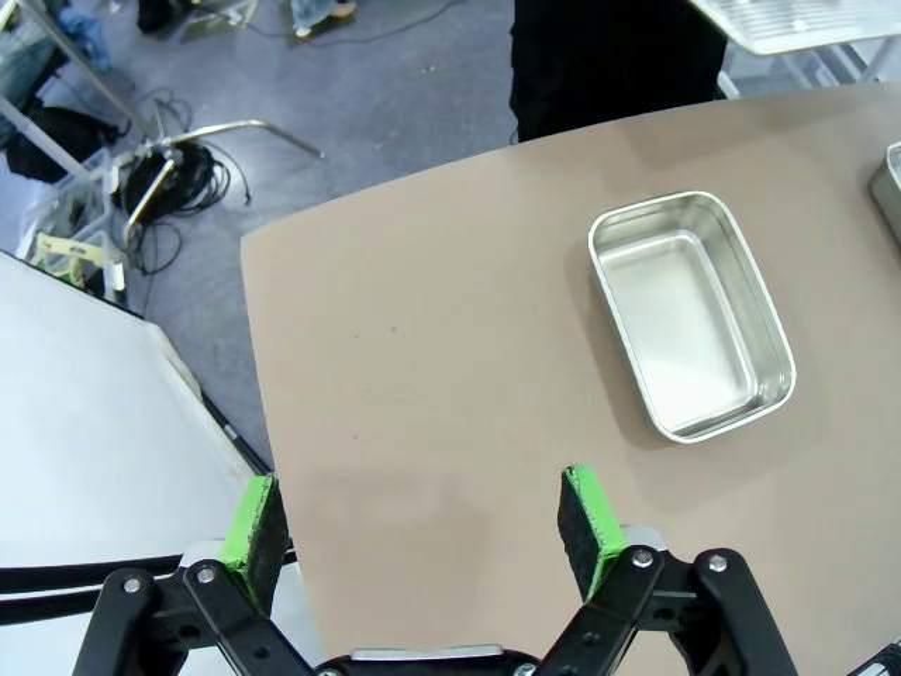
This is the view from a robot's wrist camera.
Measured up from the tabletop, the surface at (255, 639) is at 32.5 cm.
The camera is 40.5 cm above the tabletop.
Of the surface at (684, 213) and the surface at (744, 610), the surface at (684, 213) is lower.
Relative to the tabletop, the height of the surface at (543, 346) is 0.0 cm.
